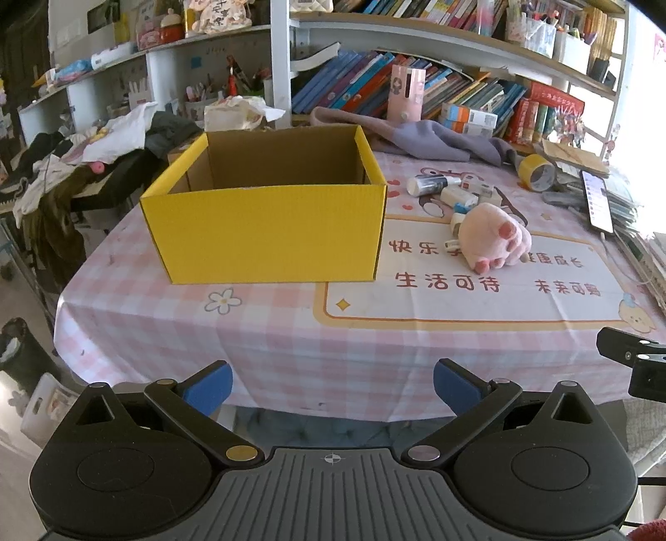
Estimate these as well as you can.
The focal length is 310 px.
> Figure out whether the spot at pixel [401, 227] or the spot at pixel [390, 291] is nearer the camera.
The spot at pixel [390, 291]
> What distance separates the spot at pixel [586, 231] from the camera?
Around 18.6 inches
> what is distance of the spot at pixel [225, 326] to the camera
Around 11.6 inches
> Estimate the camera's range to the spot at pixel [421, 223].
Around 17.2 inches
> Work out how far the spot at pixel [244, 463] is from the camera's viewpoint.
Around 2.2 inches
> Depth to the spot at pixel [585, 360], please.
Around 11.2 inches
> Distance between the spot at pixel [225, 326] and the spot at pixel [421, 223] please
Around 12.0 inches
